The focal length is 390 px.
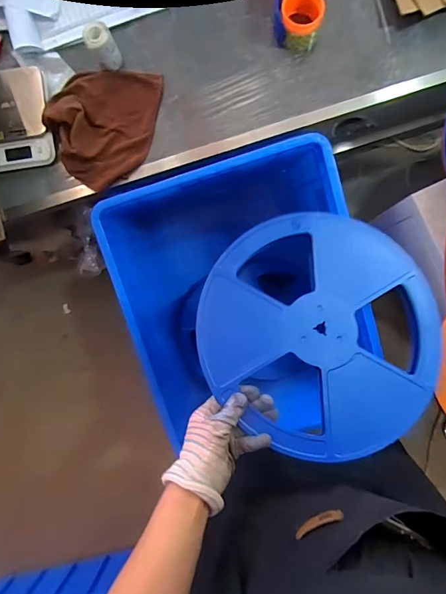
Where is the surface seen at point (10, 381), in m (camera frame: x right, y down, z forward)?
(-0.791, 0.316, 1.444)

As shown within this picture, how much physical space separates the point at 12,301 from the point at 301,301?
117.8cm

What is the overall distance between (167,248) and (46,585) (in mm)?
1107

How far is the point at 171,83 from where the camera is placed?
79.0 centimetres

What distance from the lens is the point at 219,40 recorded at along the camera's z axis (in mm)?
791

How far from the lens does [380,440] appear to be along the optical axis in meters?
0.487

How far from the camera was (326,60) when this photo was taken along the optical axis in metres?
0.805

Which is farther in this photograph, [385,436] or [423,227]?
[423,227]

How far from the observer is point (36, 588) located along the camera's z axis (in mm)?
1191

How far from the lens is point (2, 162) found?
31.38 inches

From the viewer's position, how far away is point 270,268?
1.008 m

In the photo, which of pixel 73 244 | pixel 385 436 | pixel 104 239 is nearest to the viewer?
pixel 385 436

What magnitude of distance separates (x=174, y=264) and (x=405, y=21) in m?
0.819

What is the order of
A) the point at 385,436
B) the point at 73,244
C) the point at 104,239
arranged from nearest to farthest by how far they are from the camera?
the point at 385,436 < the point at 104,239 < the point at 73,244

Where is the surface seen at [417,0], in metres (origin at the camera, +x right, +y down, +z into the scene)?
(0.372, -0.566, 0.735)

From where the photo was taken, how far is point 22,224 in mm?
1022

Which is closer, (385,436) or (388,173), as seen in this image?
(385,436)

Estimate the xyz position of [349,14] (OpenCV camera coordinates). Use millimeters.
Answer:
(258, -573, 784)

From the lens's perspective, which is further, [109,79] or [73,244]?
[73,244]

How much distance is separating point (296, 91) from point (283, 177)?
25.9 centimetres

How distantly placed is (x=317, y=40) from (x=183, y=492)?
0.868m

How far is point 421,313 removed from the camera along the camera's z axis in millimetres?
528

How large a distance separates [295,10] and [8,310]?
4.071 ft
